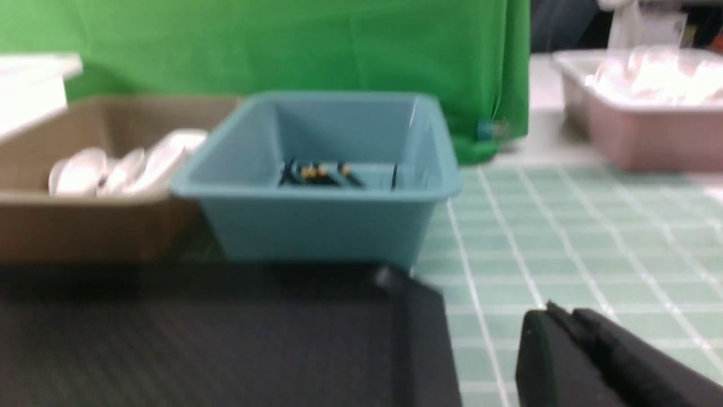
Prompt: Checking: how far is the blue table near <565, 226> from my camera right now, in mm?
Response: The z-distance from the camera to the blue table near <565, 226> is 510 mm.

Prompt: Depth to the spot at <639, 295>, please. In mm, please.
Response: From where the picture was taken, the spot at <639, 295> is about 407 mm away.

Prompt: What's the camera depth reading for the spot at <405, 55>, in mm?
Response: The scene depth at the spot at <405, 55> is 625 mm.

Prompt: Tell me the distance from the camera to the spot at <451, 25>. In mm, please.
Response: The camera is separated from the spot at <451, 25> by 604 mm.

Prompt: Need depth of the spot at <686, 90> from the camera. In mm, please.
Response: The estimated depth of the spot at <686, 90> from the camera is 685 mm.

Prompt: What is the distance between the camera and the spot at <147, 329>, in mm?
Response: The spot at <147, 329> appears at a camera distance of 385 mm.

Prompt: depth of the spot at <295, 338>
In mm, please.
Response: The camera's distance to the spot at <295, 338> comes out to 370 mm.

Prompt: Give me the range from the camera to the spot at <447, 141>. In mm, please.
Response: Measured from the camera, the spot at <447, 141> is 478 mm away.

